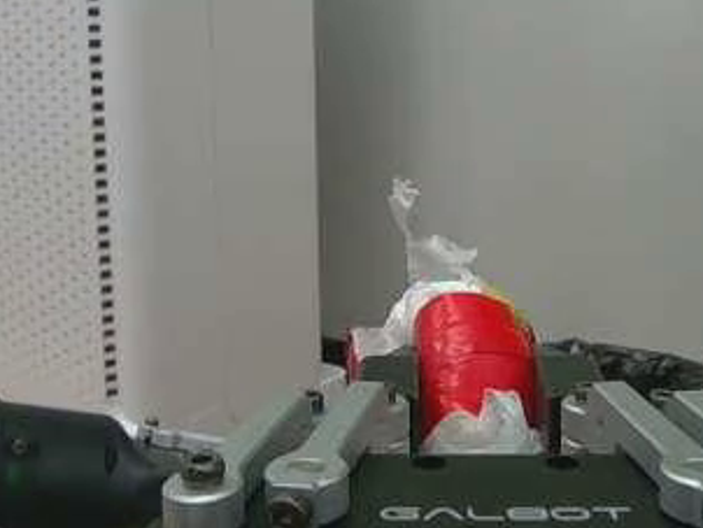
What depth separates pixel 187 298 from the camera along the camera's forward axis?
2.960ft

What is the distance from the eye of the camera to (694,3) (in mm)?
975

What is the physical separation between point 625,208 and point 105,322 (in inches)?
23.72

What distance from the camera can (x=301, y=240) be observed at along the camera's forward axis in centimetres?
103.4

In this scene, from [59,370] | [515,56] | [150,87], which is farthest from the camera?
[515,56]

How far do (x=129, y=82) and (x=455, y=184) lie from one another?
52.7 cm

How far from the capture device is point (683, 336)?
1057 millimetres

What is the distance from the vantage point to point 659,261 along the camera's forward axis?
3.476ft

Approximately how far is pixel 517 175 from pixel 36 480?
35.60 inches

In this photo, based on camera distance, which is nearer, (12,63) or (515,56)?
(12,63)

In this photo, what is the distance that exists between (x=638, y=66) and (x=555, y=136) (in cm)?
13.8

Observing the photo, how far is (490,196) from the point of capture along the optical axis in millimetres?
1187

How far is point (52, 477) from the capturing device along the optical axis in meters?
0.335

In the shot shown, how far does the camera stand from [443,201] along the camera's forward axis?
48.55 inches

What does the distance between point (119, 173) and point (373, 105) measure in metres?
0.525

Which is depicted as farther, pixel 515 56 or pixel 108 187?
pixel 515 56

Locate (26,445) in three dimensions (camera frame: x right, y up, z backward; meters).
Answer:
(-0.111, -0.062, -0.332)

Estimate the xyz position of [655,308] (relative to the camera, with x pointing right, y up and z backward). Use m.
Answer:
(0.363, -0.053, -1.073)

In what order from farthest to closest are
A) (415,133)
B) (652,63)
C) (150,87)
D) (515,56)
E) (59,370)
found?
(415,133) > (515,56) > (652,63) > (59,370) > (150,87)

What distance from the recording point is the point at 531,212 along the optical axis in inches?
45.42

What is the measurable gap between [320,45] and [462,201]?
0.321 m

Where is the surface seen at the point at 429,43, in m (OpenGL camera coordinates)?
(0.105, 0.298, -1.200)

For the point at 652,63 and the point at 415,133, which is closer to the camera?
the point at 652,63
